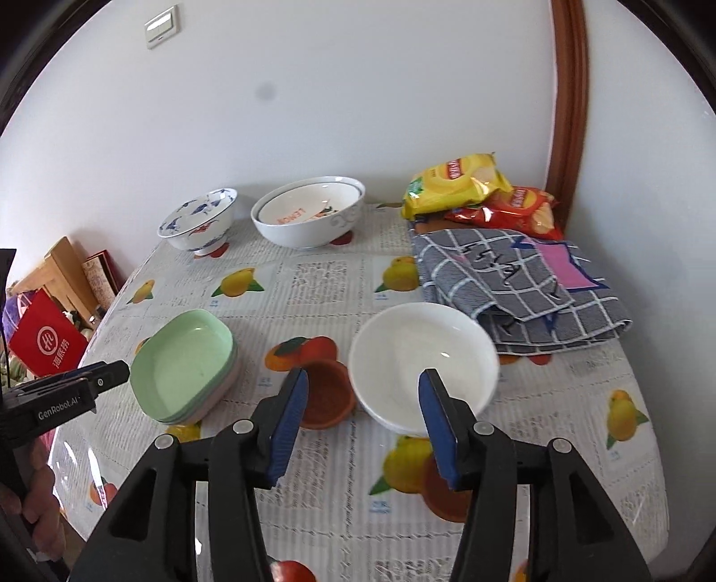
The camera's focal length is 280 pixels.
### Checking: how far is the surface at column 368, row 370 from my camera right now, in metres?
0.228 metres

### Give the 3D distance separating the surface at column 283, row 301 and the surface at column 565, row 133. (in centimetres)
63.5 centimetres

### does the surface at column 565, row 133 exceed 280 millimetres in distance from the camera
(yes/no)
Yes

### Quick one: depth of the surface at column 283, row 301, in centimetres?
35.9 centimetres

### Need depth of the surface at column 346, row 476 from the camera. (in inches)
8.0 inches

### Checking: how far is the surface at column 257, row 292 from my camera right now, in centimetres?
37.8 centimetres

